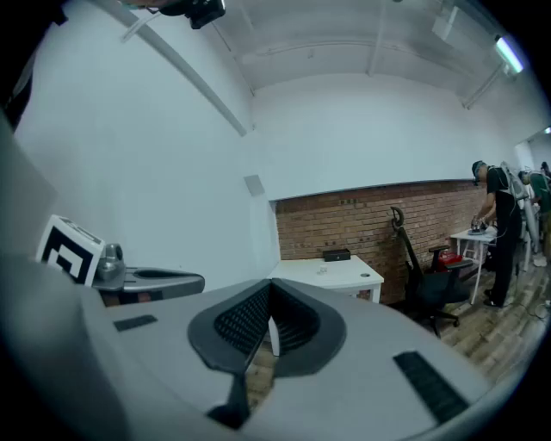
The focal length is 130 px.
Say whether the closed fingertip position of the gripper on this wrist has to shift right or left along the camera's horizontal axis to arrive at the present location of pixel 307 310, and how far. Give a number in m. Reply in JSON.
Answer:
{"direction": "right", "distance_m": 0.027}

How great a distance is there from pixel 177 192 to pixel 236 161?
68.6 centimetres

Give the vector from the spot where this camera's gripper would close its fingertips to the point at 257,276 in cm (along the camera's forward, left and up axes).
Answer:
(108.9, 15.3, -51.2)

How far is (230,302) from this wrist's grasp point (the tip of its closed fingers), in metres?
0.04

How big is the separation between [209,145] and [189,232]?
1.975 ft

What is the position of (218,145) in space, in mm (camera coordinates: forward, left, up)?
(864, 423, 545)

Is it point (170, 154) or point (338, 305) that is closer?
point (338, 305)

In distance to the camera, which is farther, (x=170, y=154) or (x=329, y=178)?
(x=329, y=178)

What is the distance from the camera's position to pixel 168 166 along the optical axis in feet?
1.62

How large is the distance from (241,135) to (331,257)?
1.53m

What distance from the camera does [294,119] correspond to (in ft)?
4.16

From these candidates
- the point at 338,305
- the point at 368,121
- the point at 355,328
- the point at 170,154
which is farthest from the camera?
the point at 368,121

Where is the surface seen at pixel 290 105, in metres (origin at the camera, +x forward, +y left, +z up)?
(1.284, -0.198, 1.371)

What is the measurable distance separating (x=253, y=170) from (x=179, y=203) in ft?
2.50

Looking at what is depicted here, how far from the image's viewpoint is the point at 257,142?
1281mm

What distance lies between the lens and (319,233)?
1.31 m

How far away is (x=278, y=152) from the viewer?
1.30 m

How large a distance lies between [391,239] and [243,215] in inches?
59.86

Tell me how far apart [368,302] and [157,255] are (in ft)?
2.11

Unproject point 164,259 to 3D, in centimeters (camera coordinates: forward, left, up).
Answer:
(43.4, 46.2, -17.5)

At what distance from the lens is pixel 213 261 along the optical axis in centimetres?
71.8

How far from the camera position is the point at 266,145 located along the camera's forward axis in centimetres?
134.3

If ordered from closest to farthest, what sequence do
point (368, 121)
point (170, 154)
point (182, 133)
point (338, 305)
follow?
point (338, 305)
point (170, 154)
point (182, 133)
point (368, 121)

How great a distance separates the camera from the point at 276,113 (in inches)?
52.22

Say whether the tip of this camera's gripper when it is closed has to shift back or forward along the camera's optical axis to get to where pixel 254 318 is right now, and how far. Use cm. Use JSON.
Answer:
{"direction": "back", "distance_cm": 2.6}

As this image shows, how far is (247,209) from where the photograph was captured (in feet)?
3.92

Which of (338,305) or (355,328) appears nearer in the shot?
(355,328)
